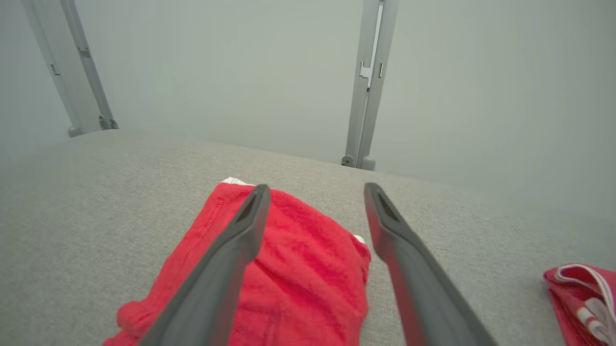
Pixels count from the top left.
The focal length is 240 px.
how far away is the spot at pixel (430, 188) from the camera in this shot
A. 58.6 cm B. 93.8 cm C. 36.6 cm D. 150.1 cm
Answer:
C.
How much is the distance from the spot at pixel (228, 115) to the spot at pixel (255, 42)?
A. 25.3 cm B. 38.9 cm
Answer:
A.
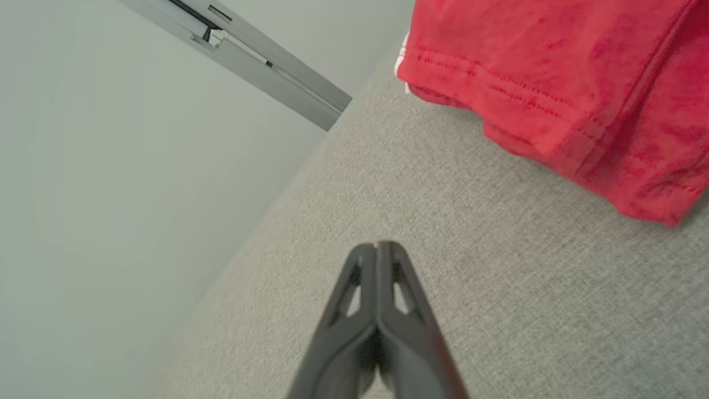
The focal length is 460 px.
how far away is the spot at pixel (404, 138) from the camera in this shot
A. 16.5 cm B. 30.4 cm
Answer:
B.
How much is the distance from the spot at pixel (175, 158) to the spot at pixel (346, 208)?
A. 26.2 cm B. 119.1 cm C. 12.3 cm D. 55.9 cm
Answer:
D.
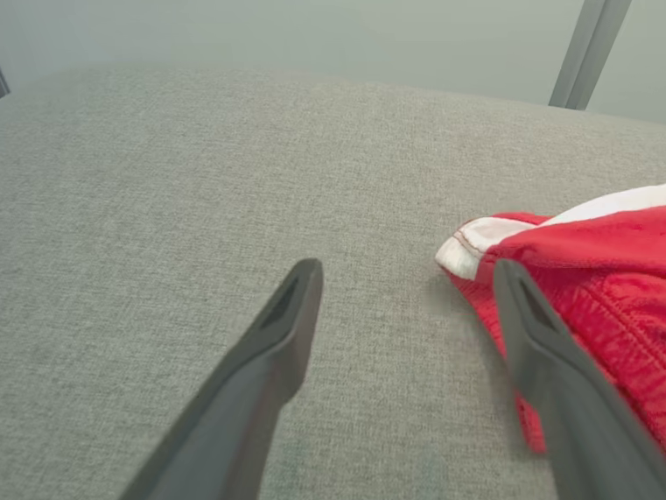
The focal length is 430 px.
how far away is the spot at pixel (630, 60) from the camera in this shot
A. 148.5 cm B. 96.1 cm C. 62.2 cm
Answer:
C.
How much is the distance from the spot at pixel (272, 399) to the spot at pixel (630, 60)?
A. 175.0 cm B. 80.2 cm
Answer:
B.
